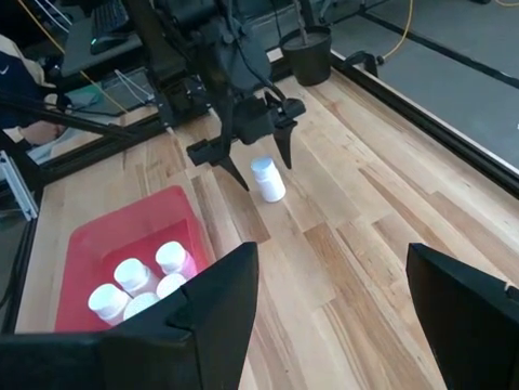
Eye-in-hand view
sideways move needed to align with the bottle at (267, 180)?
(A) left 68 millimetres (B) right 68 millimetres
A
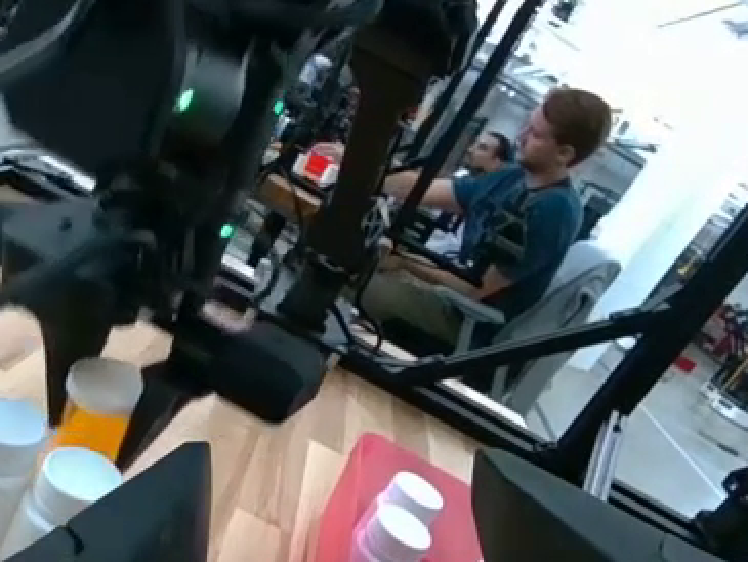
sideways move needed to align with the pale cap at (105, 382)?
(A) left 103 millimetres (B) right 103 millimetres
A
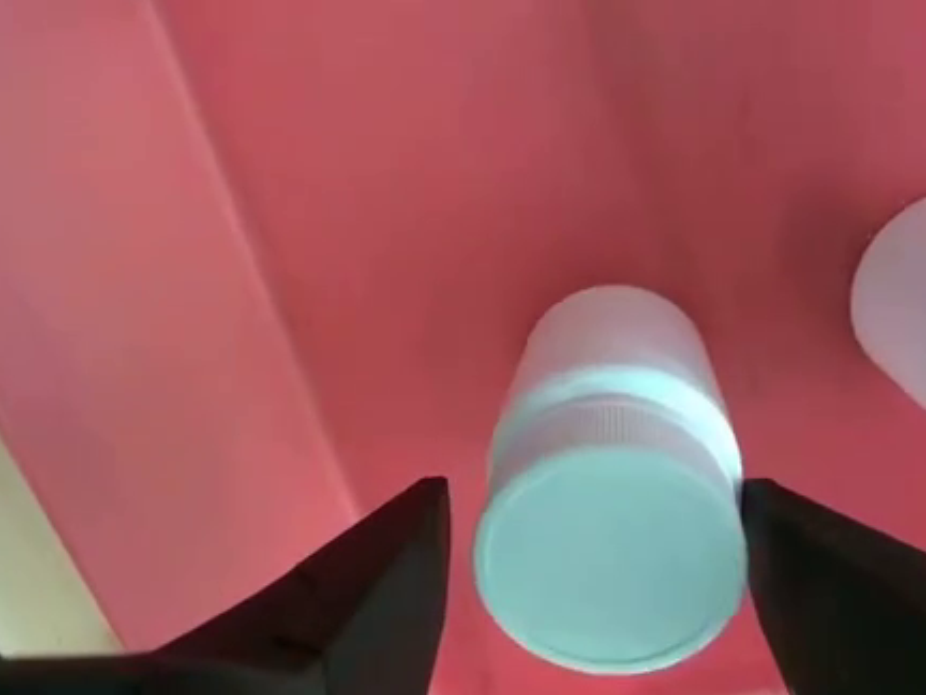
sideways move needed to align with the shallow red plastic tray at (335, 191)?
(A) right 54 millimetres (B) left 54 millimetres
B
